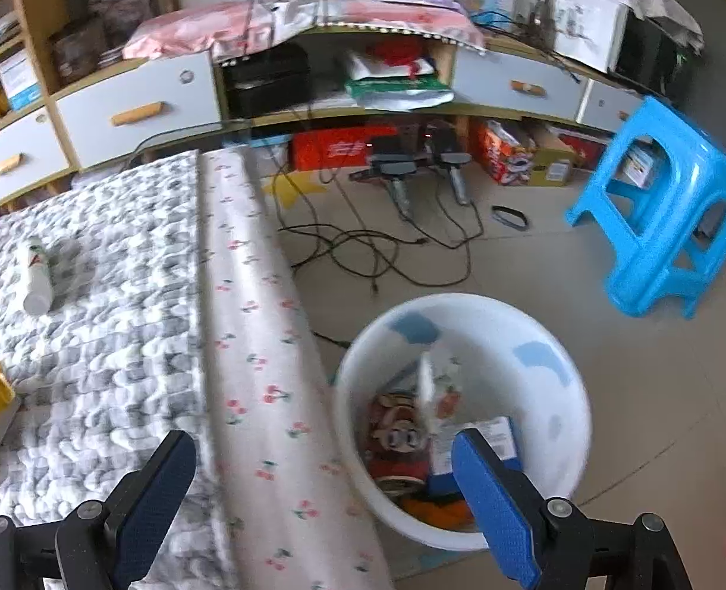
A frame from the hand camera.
am i right that the point at x=431, y=223 is further from camera than the point at x=285, y=512
yes
Is it the point at x=382, y=251 or the point at x=533, y=527 that's farther from the camera? Answer in a sentence.
The point at x=382, y=251 is the farther one.
the depth at the point at x=312, y=204? No need to be exact. Answer in a sentence.
It's roughly 0.85 metres from the lens.
Work out how far the point at x=387, y=242 is from the camera's viewpoint. No need to be exact. Answer in a sentence.
It's about 0.78 metres away.
Tell me the distance from the viewpoint to the point at x=590, y=251. No need to be exact. Tell me briefly.
Close to 0.85 metres.
I'm wondering how far the point at x=312, y=204 is from the point at x=285, y=512. No need to be exact. Tell me briefly.
Estimated: 0.76 metres.
How far is the point at x=590, y=251 to the point at x=431, y=223? No need to be exact. Tell me briefly.
approx 0.45 metres
